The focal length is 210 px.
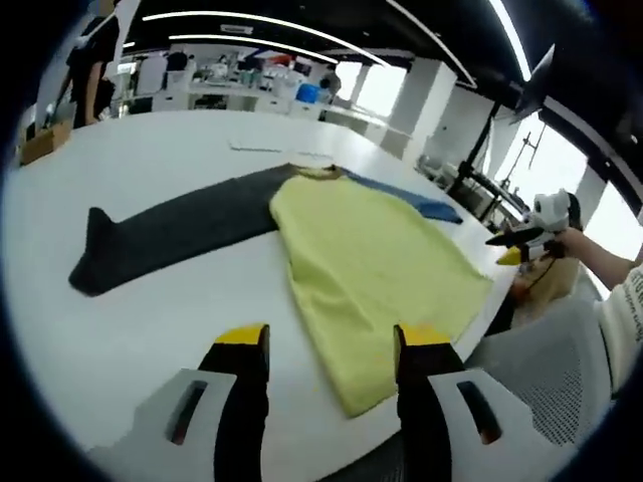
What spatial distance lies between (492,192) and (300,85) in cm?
245.0

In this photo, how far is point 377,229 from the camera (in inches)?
13.73

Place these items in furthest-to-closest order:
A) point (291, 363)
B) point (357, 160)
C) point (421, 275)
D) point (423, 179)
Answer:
point (423, 179)
point (357, 160)
point (421, 275)
point (291, 363)

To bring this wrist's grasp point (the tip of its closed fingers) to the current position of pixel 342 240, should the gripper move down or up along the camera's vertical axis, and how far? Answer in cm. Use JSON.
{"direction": "up", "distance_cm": 4.4}

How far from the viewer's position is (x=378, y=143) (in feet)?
10.210

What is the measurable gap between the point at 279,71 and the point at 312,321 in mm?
6475

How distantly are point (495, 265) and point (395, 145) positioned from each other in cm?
384.5

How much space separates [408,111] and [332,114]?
5.540 feet

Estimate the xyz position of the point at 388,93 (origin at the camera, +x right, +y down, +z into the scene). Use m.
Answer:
(1.497, -3.697, 4.527)

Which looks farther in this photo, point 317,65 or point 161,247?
point 317,65

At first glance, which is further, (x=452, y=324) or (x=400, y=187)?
(x=400, y=187)

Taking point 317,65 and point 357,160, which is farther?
point 317,65

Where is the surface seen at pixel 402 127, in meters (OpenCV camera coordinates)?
(1.485, -2.261, 3.851)

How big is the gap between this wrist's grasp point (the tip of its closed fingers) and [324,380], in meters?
0.071

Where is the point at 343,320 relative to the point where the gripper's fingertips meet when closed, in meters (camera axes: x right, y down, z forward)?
(0.015, 0.032, 0.072)

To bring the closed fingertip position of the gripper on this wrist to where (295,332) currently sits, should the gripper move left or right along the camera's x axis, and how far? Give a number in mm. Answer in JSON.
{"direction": "left", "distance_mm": 28}

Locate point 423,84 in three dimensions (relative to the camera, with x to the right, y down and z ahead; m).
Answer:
(1.895, -3.091, 3.257)

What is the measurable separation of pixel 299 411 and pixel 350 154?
0.705 m

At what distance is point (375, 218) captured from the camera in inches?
14.75

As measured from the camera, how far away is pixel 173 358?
11.2cm

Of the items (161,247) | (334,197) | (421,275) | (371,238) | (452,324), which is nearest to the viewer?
(161,247)

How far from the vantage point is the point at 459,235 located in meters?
0.466

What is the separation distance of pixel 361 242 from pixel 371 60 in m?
6.714

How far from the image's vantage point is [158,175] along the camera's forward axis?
279 millimetres

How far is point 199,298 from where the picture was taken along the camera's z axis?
0.164 meters

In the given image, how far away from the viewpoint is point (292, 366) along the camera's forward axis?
149 millimetres

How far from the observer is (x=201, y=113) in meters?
0.677
